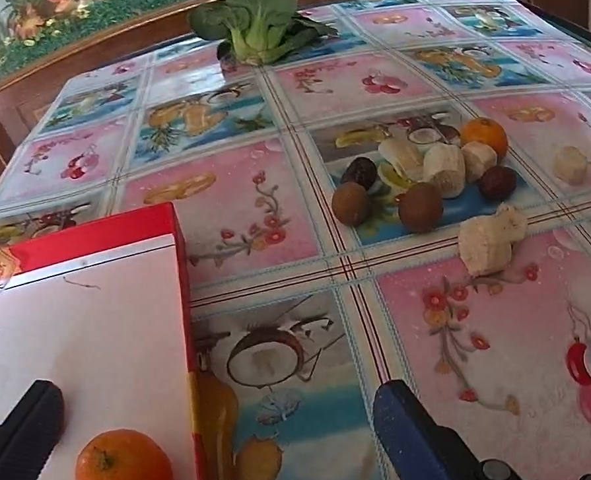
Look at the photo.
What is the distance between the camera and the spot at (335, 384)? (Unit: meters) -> Around 0.155 meters
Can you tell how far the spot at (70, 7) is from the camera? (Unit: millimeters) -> Around 988 millimeters
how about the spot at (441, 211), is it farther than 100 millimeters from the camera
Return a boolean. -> True
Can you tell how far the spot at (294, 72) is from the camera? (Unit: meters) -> Around 0.395 meters
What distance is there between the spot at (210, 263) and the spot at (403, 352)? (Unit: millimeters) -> Around 111 millimeters
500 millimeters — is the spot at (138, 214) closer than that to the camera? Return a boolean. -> True
